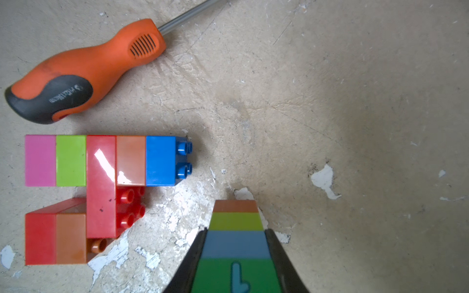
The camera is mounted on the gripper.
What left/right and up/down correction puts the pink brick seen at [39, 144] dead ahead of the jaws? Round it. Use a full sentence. To aim the arm at the pink brick, jog it 0.13 metres to the left and 0.04 metres up.
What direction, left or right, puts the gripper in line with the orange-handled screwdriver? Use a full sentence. In this image, the orange-handled screwdriver sits on the gripper's left.
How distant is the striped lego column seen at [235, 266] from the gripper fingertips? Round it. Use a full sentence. The striped lego column seen at [235, 266] sits 0.03 metres from the gripper's fingertips.
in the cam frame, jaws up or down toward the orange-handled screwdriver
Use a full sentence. In the gripper's camera frame, the direction toward the orange-handled screwdriver is up.
